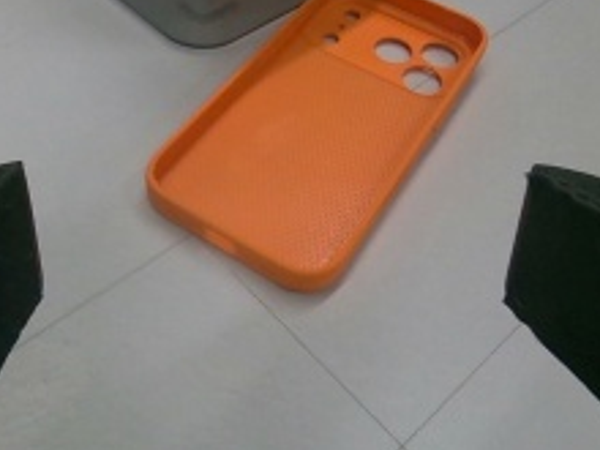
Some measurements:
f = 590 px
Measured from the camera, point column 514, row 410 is 17.7 cm away.
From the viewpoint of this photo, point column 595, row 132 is 25.6 cm away.
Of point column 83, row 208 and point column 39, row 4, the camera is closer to point column 83, row 208.
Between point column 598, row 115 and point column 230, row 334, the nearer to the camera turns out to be point column 230, row 334.
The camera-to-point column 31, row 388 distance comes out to 15.6 cm.
